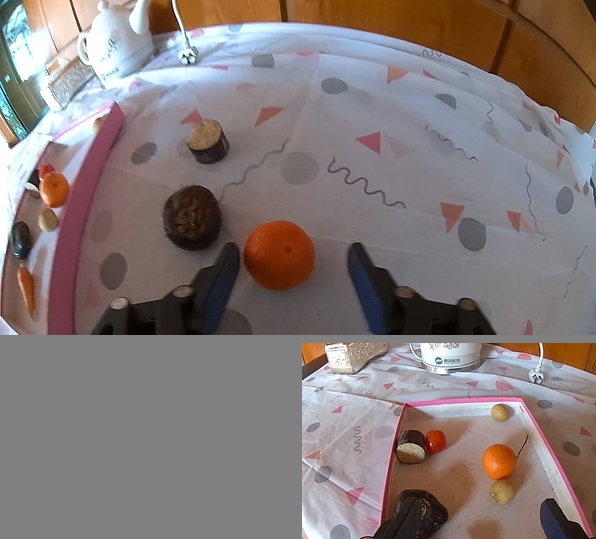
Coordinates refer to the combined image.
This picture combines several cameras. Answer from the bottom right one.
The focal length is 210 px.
Prompt: How far off is the tissue box at (356, 348) from whoever took this picture? [inches] A rough figure will do. Digits only.
Response: 17

Prompt: If I drew a straight line from the pink-rimmed tray at (533, 491) to the tissue box at (356, 348), how long would it be? [inches] A rough figure will do. Digits only.
Response: 21

Prompt: How wide does the tomato at (435, 441) measure? [inches] A rough figure will do. Digits only.
Response: 1

Prompt: Along the viewing direction, how far away is the tomato at (435, 441)? [inches] A rough figure will do. Digits only.
Response: 10

Prompt: what depth is the pink-rimmed tray at (533, 491) at
[inches] A rough figure will do. Digits only.
Response: 9

